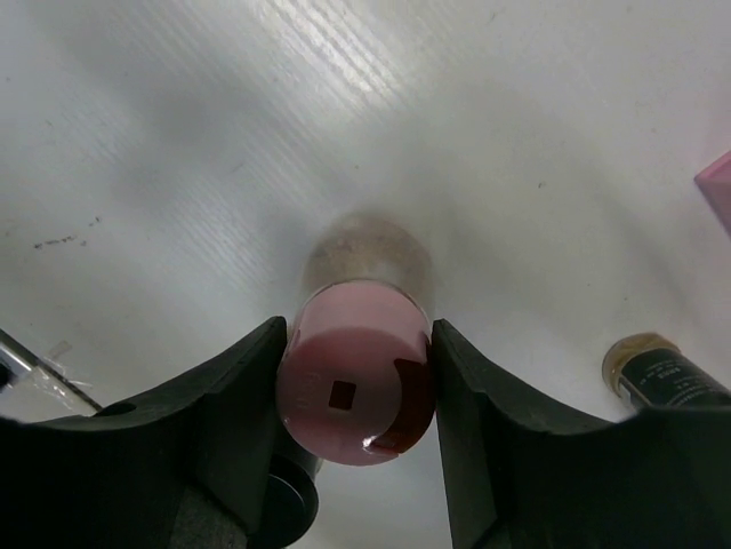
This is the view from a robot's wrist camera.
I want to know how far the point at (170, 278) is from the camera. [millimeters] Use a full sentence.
The point at (170, 278) has a depth from the camera of 233 millimeters.
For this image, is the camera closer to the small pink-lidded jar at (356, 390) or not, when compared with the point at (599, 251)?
Yes
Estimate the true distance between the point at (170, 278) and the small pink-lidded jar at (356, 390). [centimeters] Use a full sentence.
The distance separating the point at (170, 278) and the small pink-lidded jar at (356, 390) is roughly 15.2 centimeters.
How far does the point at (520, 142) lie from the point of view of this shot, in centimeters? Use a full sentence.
The point at (520, 142) is at a depth of 21.1 centimeters.
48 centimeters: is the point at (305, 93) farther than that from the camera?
No
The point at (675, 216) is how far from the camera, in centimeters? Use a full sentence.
In camera coordinates, the point at (675, 216) has a depth of 22.2 centimeters.
